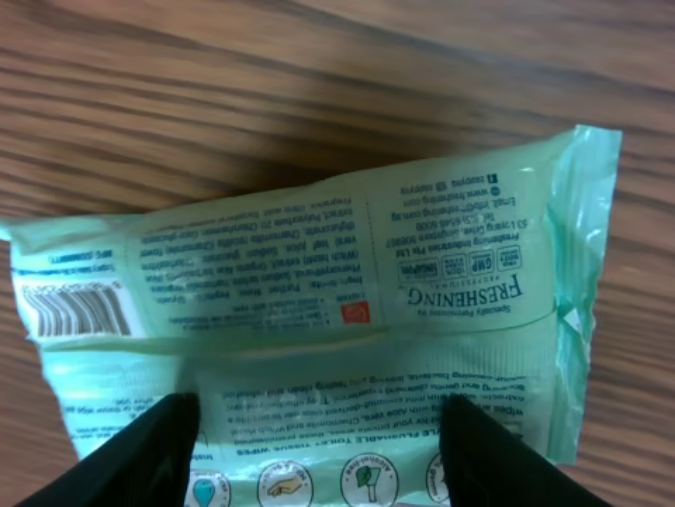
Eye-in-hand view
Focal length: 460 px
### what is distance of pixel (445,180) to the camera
8.3 centimetres

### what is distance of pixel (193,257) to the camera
8.7 centimetres

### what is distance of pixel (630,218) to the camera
10.0 centimetres

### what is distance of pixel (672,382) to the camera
10.6 centimetres

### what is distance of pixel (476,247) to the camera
8.4 centimetres

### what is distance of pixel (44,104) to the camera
11.1 centimetres

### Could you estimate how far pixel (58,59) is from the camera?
10.8 centimetres

